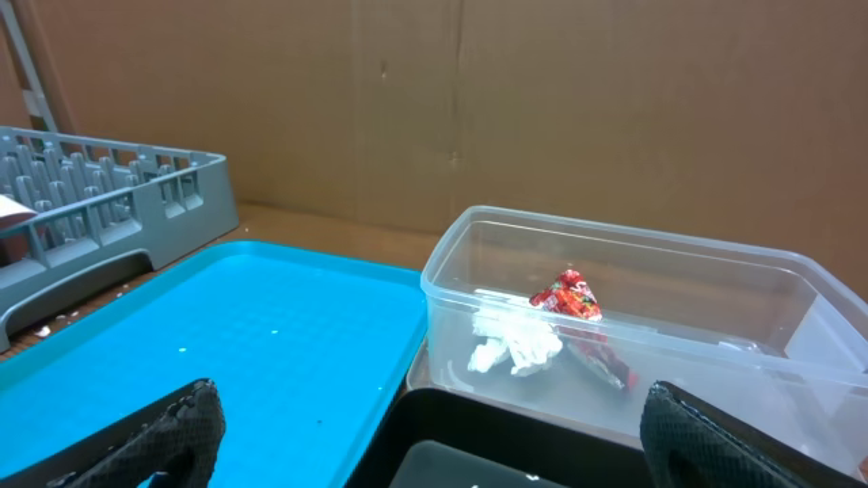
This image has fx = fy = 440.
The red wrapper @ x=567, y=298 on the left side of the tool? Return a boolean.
False
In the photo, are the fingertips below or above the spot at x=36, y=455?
The fingertips appear above the spot at x=36, y=455 in the photo.
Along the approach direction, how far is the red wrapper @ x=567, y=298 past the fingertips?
0.290 metres along the approach axis.
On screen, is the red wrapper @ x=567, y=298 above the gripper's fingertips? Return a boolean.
True.
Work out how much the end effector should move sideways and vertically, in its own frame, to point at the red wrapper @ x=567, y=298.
It's 0.130 metres to the right and 0.153 metres down.
